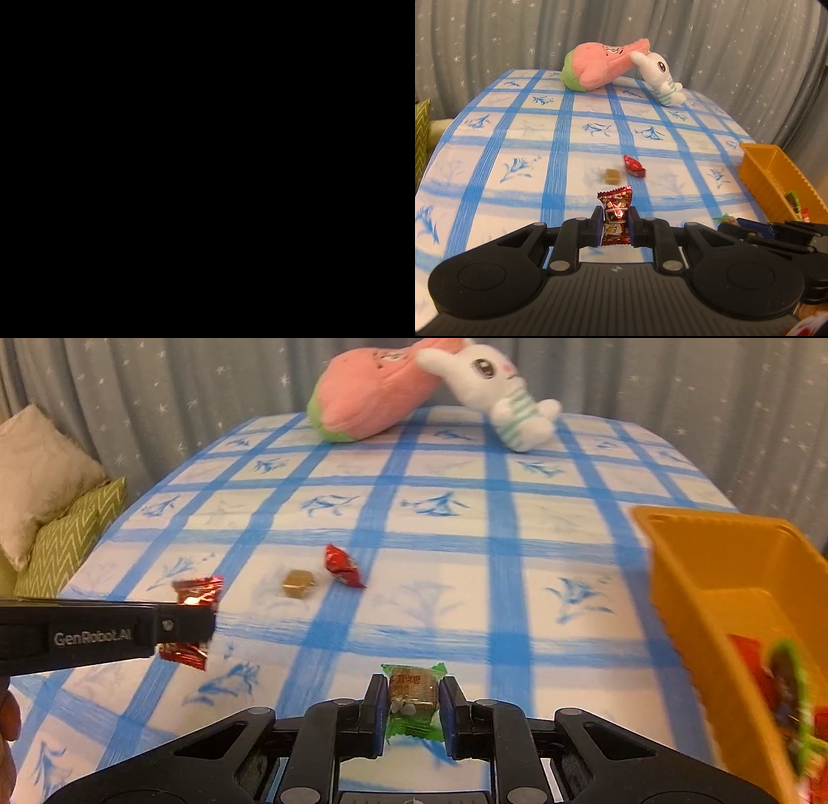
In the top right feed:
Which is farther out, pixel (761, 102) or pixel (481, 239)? Pixel (761, 102) is further away.
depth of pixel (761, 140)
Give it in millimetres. Maybe 980 millimetres.
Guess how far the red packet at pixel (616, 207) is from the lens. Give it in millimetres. About 151 millimetres from the camera.
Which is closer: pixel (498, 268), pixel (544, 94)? Pixel (498, 268) is nearer.
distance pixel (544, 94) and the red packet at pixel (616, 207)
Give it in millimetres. They're about 387 millimetres apart.
